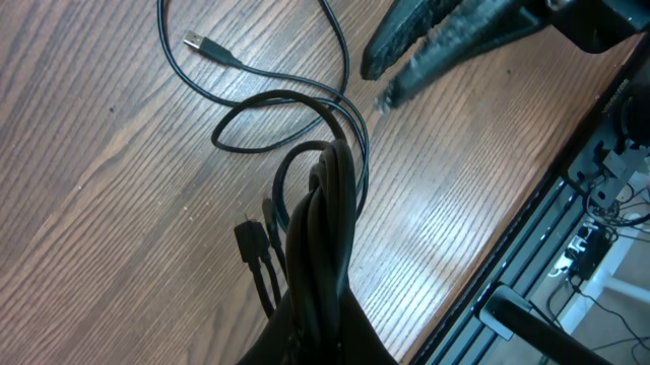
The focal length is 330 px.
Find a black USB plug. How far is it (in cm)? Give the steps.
Pixel: (201, 44)
Endpoints: (184, 36), (242, 65)
Apparent span = sqrt((242 - 184)^2 + (65 - 36)^2) = 65 px
Real span ≈ 5.3 cm
Depth = focal length * real span / apparent span = 330 * 5.3 / 65 = 26.9 cm
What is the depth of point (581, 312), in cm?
132.3
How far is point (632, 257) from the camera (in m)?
1.30
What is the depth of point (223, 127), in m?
0.30
